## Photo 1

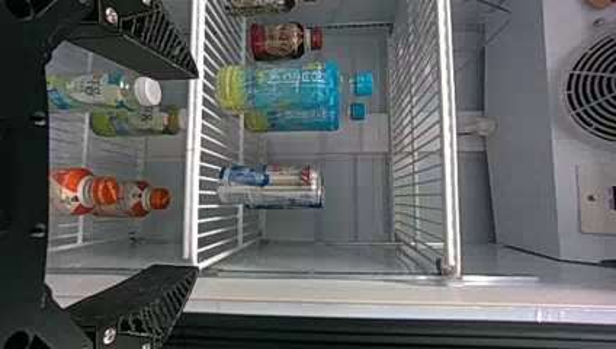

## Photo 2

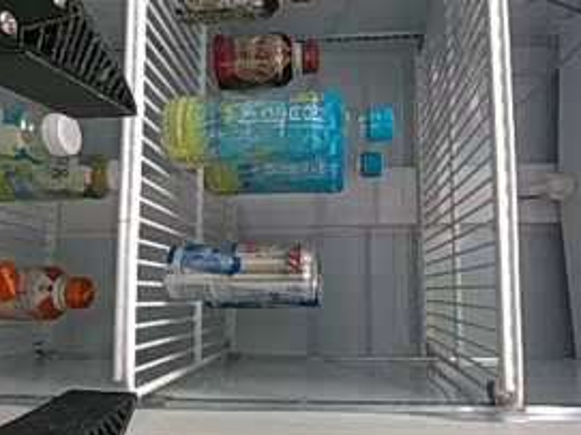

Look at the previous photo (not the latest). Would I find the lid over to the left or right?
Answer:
left
